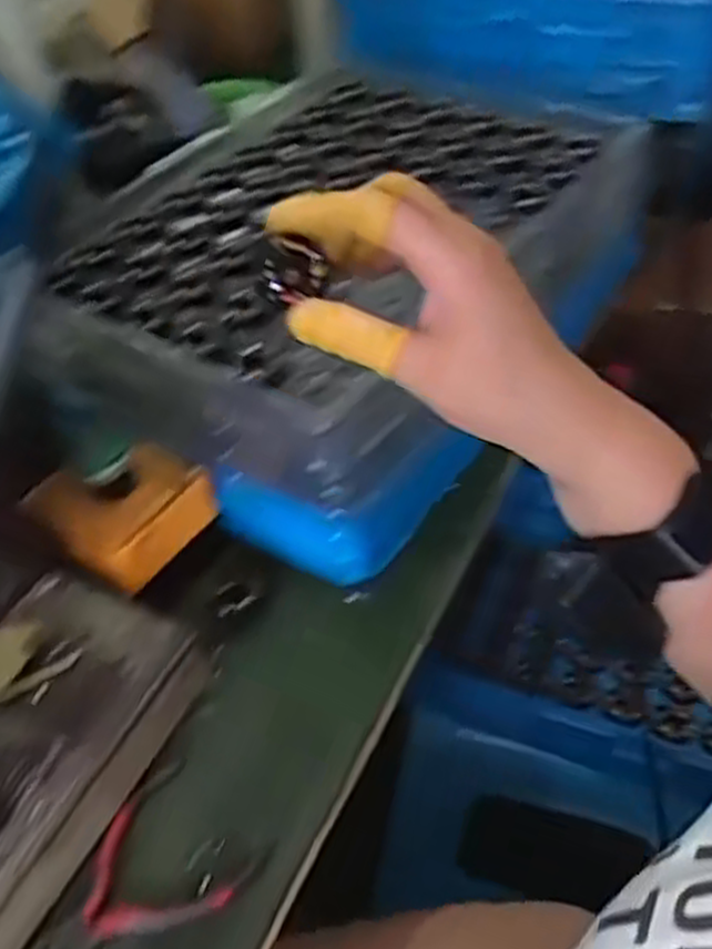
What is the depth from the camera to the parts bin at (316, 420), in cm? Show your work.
Opposite edges: (647, 125), (283, 560)
True size parallel to the image plane ≈ 38.0 cm
Size in pixels = √((647 − 283)² + (560 − 125)²) = 567 px
Focal length ≈ 880 px
Depth = focal length × true size ÷ size in pixels = 880 × 38.0 ÷ 567 = 59.0 cm
